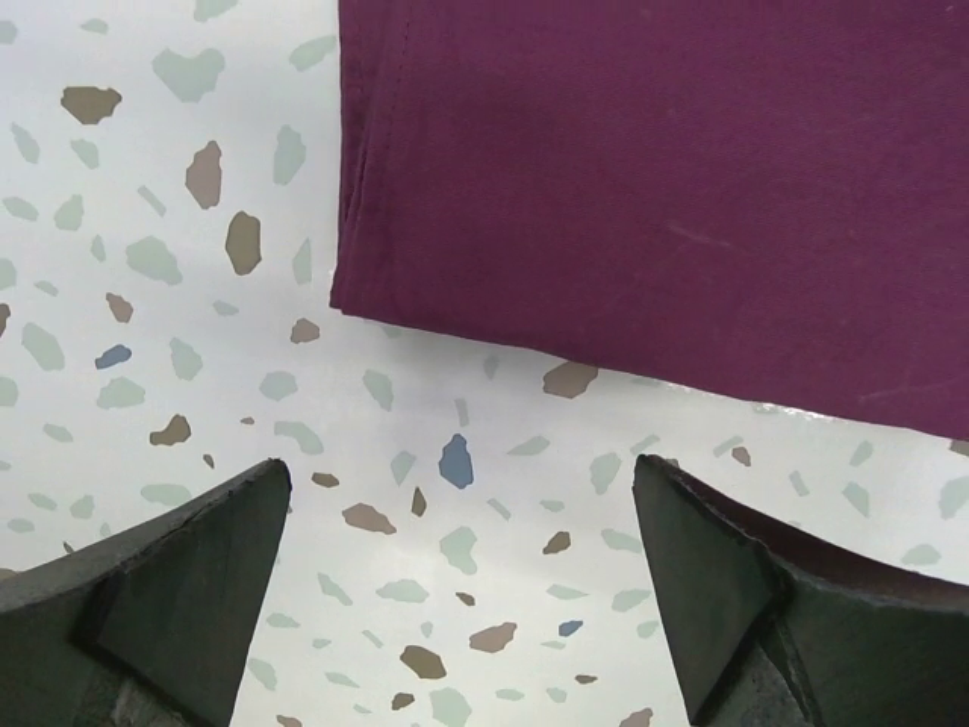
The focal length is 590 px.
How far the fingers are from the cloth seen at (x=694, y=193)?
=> 10.3 cm
